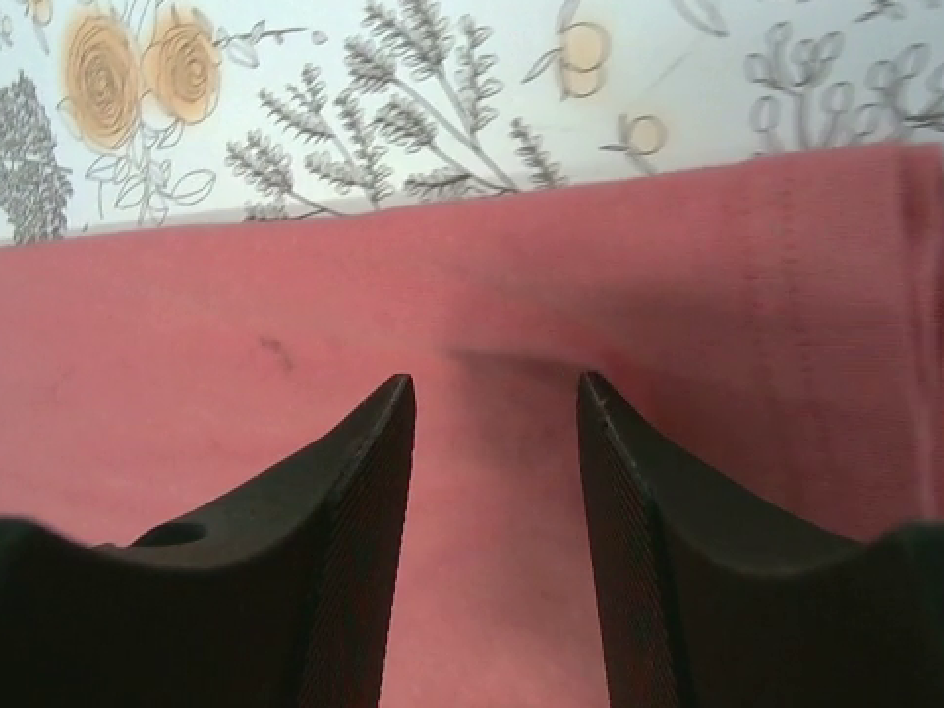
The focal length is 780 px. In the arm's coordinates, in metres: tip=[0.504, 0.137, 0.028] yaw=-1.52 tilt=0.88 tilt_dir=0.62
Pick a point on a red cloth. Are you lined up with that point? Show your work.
Red cloth: at (93, 386)
Where the gripper would land if lowered vertically: (526, 377)
Offset right in the image ~ -0.169 m
Offset up in the image ~ -0.029 m
Image right, in the arm's axes = (cos(yaw), sin(yaw)) = (cos(-1.52), sin(-1.52)) = (0.051, -0.999)
Image up, in the arm's axes = (-sin(yaw), cos(yaw)) = (0.999, 0.051)
Move = offset right * image right + offset up * image up = -0.169 * (0.051, -0.999) + (-0.029) * (0.999, 0.051) = (-0.038, 0.167) m
Goal = tip + move = (0.504, 0.137) + (-0.038, 0.167) = (0.466, 0.304) m
Length of the move = sqrt((-0.038)**2 + 0.167**2) = 0.171 m
Lined up (within 0.02 m)? 0.171 >= 0.02, so no
